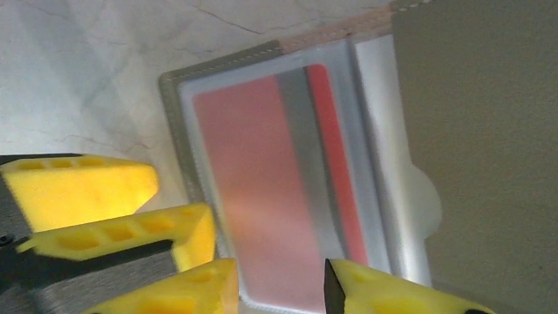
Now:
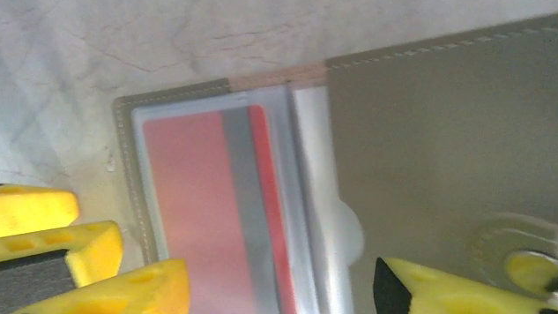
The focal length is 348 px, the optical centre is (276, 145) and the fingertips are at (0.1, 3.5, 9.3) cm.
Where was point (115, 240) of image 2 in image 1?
[212, 224]
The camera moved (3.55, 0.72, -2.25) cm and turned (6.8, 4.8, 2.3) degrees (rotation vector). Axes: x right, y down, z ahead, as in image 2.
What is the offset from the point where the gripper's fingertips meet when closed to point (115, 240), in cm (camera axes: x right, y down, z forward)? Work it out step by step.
Match in image 1: (212, 224)
Lens distortion: small
With the camera's turn undone = (212, 224) rotated by (-6.8, -4.8, -2.3) degrees = (183, 274)
Shift in x = 183 − 115 = 68 px
Pixels from centre = 183 − 276 = -93 px
Depth = (focal length × move right − pixels from centre × move ahead) ÷ shift = (348 × 3.55 − (-93) × (-2.25)) ÷ 68 = (1235.4 − 209.25) ÷ 68 = 1026.15 ÷ 68 = 15.1 cm
Right of the camera = (x − centre x) × depth ÷ focal length = (115 − 276) × 15.1 ÷ 348 = -7.0 cm
Down from the camera = (y − centre y) × depth ÷ focal length = (240 − 145) × 15.1 ÷ 348 = 4.1 cm
From the fingertips = (right, down, depth) − fingertips = (-7.0, 4.1, 15.1) − (0.1, 3.5, 9.3) = (-7.1, 0.6, 5.8) cm
If I closed now, would that point be between the fingertips? no
